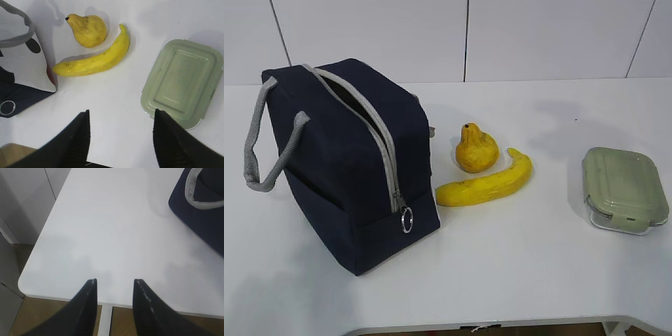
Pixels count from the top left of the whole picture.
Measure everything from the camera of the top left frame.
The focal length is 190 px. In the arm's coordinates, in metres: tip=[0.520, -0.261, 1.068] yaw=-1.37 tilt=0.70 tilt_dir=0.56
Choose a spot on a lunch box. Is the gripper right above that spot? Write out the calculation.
Lunch box: at (182, 83)
Going straight down, the gripper lands at: (156, 125)
Error right in the picture ≈ 0.051 m
Error up in the picture ≈ 0.068 m
Picture right, in the arm's axes = (cos(yaw), sin(yaw)) = (cos(-1.37), sin(-1.37)) = (0.199, -0.980)
Picture up, in the arm's axes = (-sin(yaw), cos(yaw)) = (0.980, 0.199)
Move = error right × picture right + error up × picture up = 0.051 × (0.199, -0.980) + 0.068 × (0.980, 0.199) = (0.077, -0.036) m
Target = tip + move = (0.520, -0.261) + (0.077, -0.036) = (0.597, -0.297) m
Length of the move = √(0.077² + (-0.036)²) = 0.085 m
Lined up (within 0.02 m)? 0.085 ≥ 0.02, so no
